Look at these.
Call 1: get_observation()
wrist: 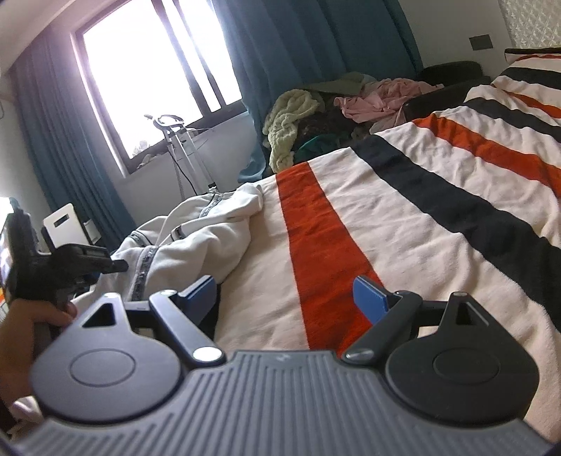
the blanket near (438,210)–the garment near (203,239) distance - 0.349 metres.
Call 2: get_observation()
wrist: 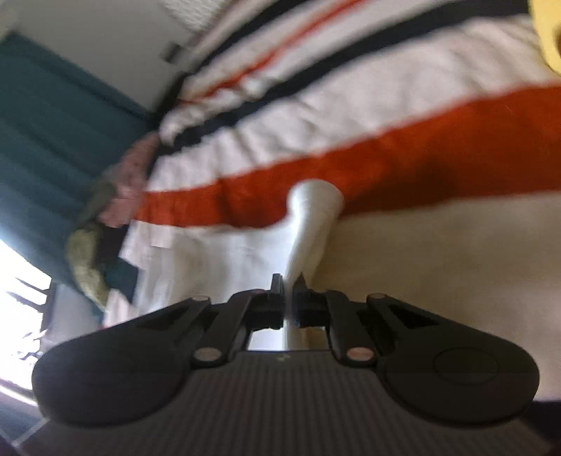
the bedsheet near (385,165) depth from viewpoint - 0.192 metres.
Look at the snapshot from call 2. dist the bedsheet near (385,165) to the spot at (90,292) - 1.560 metres.
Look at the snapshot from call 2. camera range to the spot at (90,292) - 1.119 metres.
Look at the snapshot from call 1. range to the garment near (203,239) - 0.381 metres.
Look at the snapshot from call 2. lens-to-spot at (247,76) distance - 0.565 metres.
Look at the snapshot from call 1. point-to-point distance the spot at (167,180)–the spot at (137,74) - 0.916 metres.
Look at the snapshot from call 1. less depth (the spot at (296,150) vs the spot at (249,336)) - The spot at (249,336).
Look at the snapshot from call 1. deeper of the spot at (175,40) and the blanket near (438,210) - The spot at (175,40).
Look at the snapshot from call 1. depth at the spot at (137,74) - 1.583 metres.
